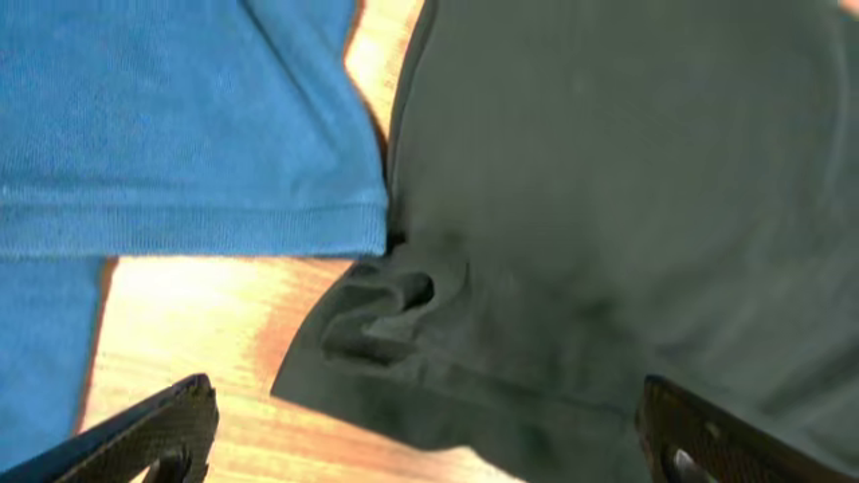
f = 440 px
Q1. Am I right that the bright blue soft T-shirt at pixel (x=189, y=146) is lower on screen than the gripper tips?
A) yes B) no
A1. B

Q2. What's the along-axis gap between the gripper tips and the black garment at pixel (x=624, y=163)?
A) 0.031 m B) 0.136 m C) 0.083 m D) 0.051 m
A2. B

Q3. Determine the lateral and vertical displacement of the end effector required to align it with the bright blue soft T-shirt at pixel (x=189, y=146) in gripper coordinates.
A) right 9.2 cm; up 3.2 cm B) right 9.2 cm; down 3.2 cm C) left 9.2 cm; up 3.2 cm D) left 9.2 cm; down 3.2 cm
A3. C

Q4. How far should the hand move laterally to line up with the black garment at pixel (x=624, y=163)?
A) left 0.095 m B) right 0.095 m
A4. B

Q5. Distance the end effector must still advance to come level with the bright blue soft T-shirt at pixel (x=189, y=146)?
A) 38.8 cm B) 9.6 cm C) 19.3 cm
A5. B

